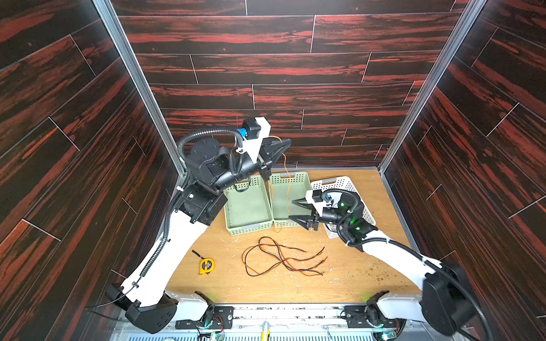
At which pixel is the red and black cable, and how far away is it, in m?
(297, 270), 0.857 m
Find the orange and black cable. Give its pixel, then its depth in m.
(257, 260), 0.894 m
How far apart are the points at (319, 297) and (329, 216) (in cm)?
35.4
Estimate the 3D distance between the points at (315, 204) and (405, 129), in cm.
73.1
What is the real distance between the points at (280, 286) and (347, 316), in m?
0.26
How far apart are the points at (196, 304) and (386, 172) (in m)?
1.21
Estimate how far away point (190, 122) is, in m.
1.00
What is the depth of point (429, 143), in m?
0.88
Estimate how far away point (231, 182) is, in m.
0.46
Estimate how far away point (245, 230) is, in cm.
94.3
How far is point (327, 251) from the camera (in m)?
0.91
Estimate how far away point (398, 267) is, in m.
0.51
